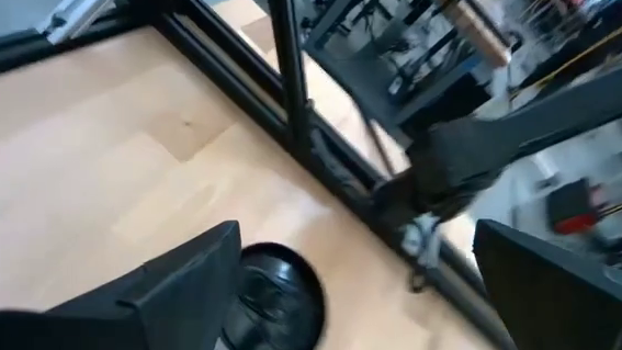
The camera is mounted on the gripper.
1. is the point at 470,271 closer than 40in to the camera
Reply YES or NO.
YES
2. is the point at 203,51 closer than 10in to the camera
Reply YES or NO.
NO
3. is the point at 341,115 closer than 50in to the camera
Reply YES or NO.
YES
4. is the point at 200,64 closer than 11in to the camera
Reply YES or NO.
NO
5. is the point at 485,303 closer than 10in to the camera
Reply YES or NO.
NO
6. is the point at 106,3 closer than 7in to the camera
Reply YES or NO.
NO
